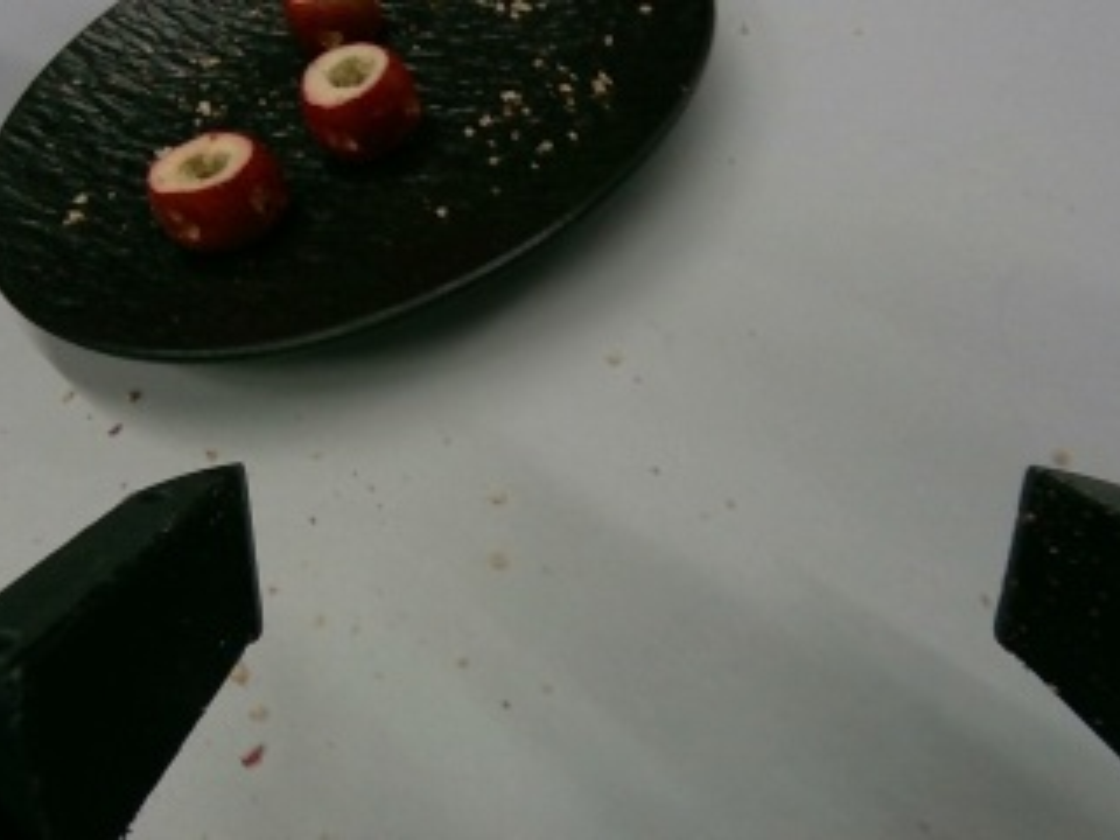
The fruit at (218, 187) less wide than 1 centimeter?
nope
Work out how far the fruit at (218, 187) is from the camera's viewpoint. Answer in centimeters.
About 17.6 centimeters from the camera.
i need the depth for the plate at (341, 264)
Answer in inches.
Maybe 7.0 inches.
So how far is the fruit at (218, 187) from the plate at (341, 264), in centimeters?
About 3.3 centimeters apart.
